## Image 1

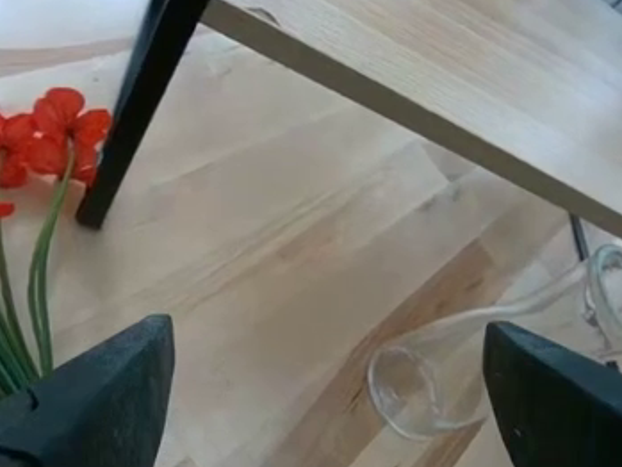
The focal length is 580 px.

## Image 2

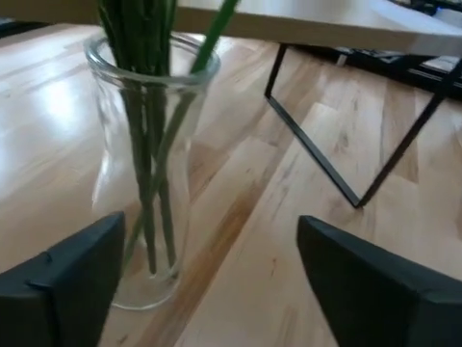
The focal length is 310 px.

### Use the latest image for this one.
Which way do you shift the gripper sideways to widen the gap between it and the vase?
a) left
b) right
b) right

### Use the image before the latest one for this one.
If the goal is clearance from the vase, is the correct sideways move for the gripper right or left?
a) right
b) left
b) left

